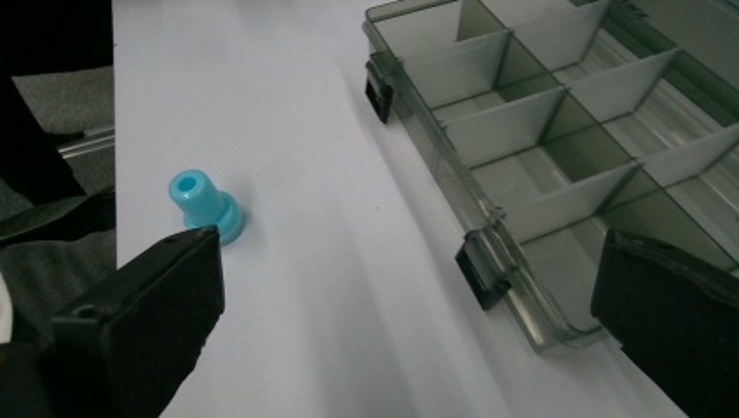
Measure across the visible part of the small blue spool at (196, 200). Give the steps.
True size ≈ 4.0 cm
Opposite edges: (173, 180), (238, 236)
Size in pixels = sqrt((238 - 173)^2 + (236 - 180)^2) = 86 px
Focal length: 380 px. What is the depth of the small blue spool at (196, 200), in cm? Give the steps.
Distance = focal length * true size / size in pixels = 380 * 4.0 / 86 = 17.7 cm
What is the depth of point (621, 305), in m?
0.074
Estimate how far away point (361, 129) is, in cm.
22.5
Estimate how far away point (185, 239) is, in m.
0.080
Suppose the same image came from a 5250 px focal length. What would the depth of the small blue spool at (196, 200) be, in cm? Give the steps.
Distance = focal length * true size / size in pixels = 5250 * 4.0 / 86 = 244.2 cm
